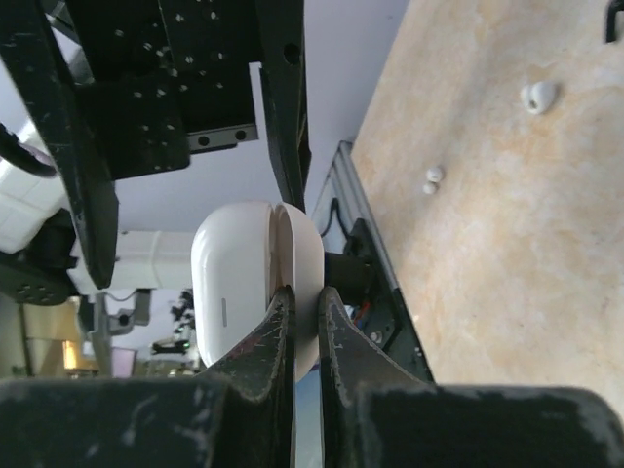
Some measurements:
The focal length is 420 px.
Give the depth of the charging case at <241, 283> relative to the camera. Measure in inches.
About 5.6 in.
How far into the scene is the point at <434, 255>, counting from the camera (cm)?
41.1 cm or so.
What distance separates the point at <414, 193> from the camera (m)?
That's 0.468 m.
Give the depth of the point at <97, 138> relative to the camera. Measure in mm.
It's 193 mm away.
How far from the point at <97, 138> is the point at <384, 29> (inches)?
Straight line: 21.9 in.
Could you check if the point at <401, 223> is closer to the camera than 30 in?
yes
